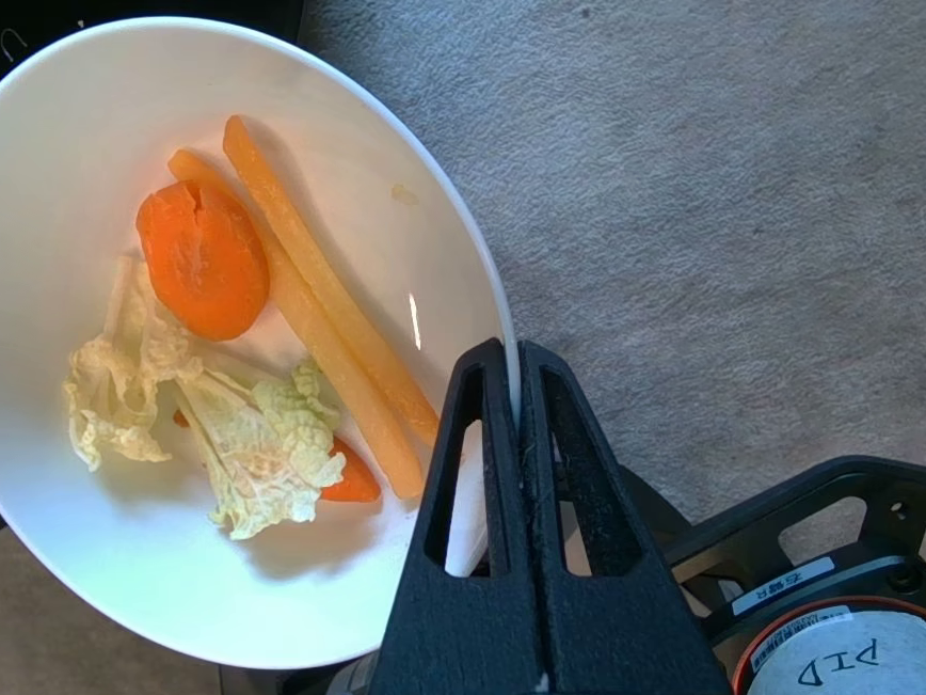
What are the camera-frame x, y, z coordinates of the carrot slice, in cm? The axes are x right, y down, z forward.
Answer:
-5.7, -3.3, 15.1
